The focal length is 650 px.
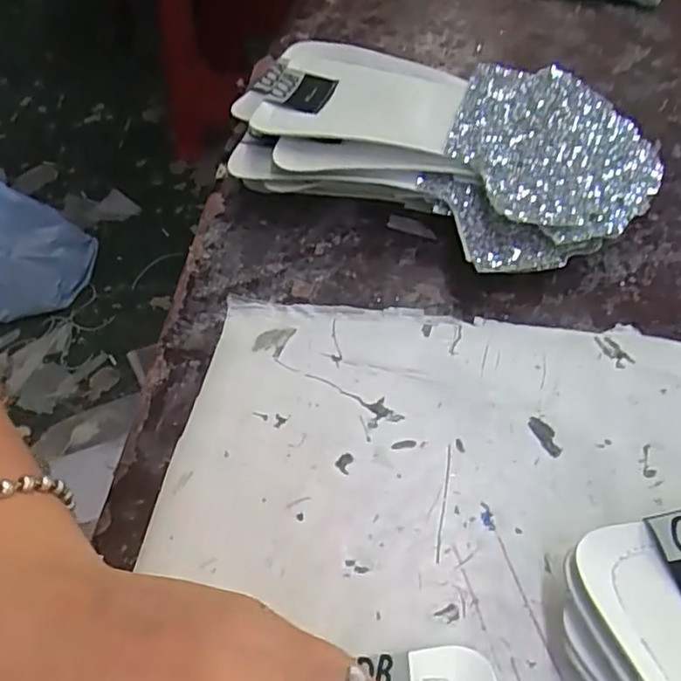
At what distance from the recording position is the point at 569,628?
0.615 feet

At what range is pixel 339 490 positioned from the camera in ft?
0.762

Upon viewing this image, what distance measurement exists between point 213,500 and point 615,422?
0.493 ft

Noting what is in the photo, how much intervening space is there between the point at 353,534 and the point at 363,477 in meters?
0.022

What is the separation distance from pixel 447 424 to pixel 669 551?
0.276 ft

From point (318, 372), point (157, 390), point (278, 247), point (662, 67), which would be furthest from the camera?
point (662, 67)

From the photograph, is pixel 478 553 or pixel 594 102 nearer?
pixel 478 553

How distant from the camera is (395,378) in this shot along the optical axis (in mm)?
258

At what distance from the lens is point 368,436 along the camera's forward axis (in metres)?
0.243

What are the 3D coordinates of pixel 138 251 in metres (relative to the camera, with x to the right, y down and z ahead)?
(-0.427, -0.189, 1.369)

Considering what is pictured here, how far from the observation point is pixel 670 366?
0.254m

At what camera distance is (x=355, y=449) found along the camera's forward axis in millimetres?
240

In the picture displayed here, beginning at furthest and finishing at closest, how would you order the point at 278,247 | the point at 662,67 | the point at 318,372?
the point at 662,67 → the point at 278,247 → the point at 318,372

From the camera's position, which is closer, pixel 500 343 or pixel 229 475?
pixel 229 475

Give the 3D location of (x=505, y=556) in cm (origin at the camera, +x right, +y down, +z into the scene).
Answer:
(5.5, 7.2, 21.6)

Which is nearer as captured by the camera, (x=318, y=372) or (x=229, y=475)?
(x=229, y=475)

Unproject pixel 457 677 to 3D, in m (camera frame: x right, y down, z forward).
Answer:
(0.035, 0.099, 0.191)

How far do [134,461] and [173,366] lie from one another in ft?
0.158

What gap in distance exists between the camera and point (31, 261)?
121.8 centimetres

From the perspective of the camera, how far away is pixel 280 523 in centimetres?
22.4

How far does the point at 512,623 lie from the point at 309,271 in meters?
0.187

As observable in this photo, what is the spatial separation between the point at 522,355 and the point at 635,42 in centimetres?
29.5

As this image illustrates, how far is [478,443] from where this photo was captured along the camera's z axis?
0.784ft
